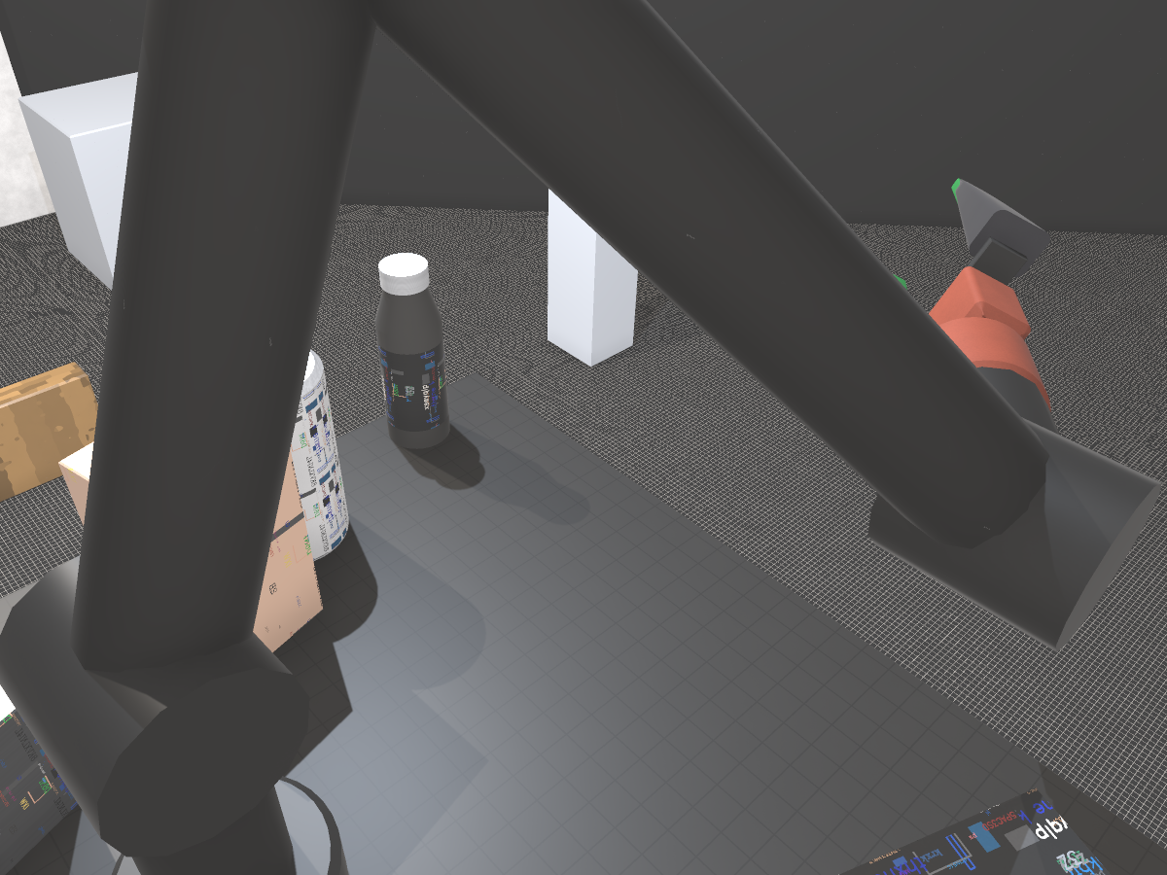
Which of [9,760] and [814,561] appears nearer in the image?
[9,760]

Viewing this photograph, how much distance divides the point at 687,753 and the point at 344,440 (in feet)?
1.057

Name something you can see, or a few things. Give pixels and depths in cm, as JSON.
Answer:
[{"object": "bottle", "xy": [411, 354], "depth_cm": 61.8}]

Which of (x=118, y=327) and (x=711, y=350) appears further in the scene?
(x=711, y=350)

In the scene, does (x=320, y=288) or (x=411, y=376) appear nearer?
(x=320, y=288)

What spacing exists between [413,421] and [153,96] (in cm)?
42.2

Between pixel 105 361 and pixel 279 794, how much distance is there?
0.236 m

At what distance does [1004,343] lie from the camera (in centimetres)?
43.2

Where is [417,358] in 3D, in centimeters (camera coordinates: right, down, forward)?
(-10.5, -5.0, 62.1)

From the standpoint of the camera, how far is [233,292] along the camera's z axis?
0.818 ft

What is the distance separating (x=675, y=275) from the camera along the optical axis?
282 mm

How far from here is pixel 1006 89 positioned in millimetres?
2746

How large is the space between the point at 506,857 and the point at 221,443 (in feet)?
0.866

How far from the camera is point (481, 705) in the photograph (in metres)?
0.505

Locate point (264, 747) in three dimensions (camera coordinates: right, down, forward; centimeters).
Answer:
(-10.4, 10.1, 32.0)

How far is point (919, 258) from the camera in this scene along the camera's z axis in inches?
112.06

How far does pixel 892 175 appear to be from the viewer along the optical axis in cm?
291.2

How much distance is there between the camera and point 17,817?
0.425 metres
